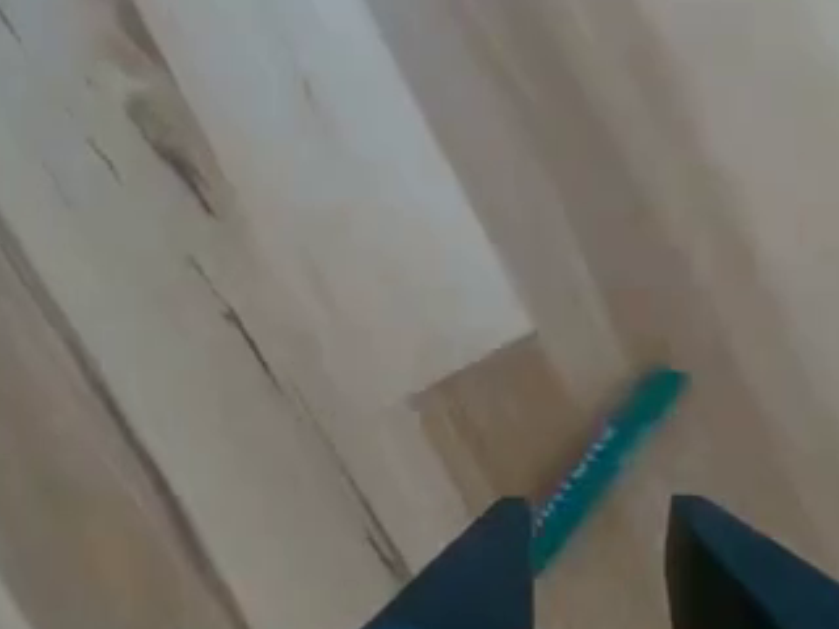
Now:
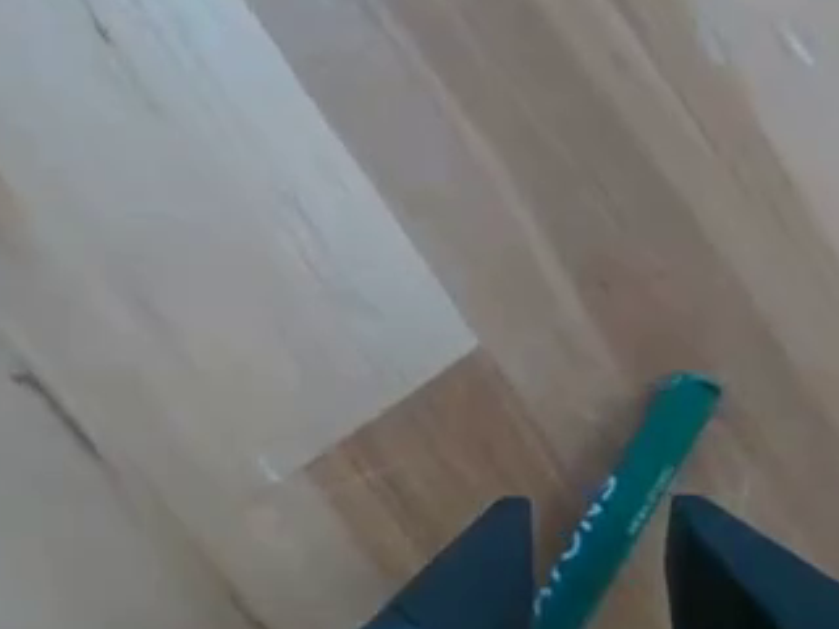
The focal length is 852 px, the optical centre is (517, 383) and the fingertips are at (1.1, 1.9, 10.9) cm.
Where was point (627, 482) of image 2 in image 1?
[619, 432]
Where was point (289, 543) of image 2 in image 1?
[398, 456]
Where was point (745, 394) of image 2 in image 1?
[701, 377]
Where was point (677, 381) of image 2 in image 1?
[660, 370]
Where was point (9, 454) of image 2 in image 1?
[214, 371]
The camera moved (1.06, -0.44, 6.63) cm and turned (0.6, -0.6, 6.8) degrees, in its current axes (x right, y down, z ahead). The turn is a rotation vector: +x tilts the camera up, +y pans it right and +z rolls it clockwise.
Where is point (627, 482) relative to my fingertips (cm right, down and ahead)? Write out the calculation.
In image 1: (619, 432)
Lens distortion: small
Corrected for the turn = (619, 432) rotated by (-0.6, 0.6, -6.8) degrees = (634, 428)
Parallax in y = 428 - 482 = -54 px
Pixels from centre = 428 - 383 = 45 px
Depth = (focal length * move down - pixels from centre * move ahead) / parallax = (852 * (-0.44) - 45 * 6.63) / (-54) = (-374.88 - 298.35) / (-54) = -673.23 / (-54) = 12.5 cm
Right of the camera = (x - centre x) * depth / focal length = (627 - 517) * 12.5 / 852 = 1.6 cm
Down from the camera = (y - centre y) * depth / focal length = (482 - 383) * 12.5 / 852 = 1.5 cm
Offset = (right, down, depth) - fingertips = (1.6, 1.5, 12.5) - (1.1, 1.9, 10.9) = (0.5, -0.4, 1.6) cm
Between the fingers? no
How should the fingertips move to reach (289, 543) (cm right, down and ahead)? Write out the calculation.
In image 1: (398, 456)
Lens distortion: small
Corrected for the turn = (398, 456) rotated by (-0.6, 0.6, -6.8) degrees = (417, 478)
Parallax in x = 417 - 289 = 128 px
Pixels from centre = 417 - 517 = -100 px
Depth = (focal length * move right - pixels from centre * move ahead) / parallax = (852 * 1.06 - (-100) * 6.63) / 128 = (903.12 - (-663)) / 128 = 1566.12 / 128 = 12.2 cm
Right of the camera = (x - centre x) * depth / focal length = (289 - 517) * 12.2 / 852 = -3.3 cm
Down from the camera = (y - centre y) * depth / focal length = (543 - 383) * 12.2 / 852 = 2.3 cm
Offset = (right, down, depth) - fingertips = (-3.3, 2.3, 12.2) - (1.1, 1.9, 10.9) = (-4.4, 0.4, 1.3) cm
Between the fingers? maybe
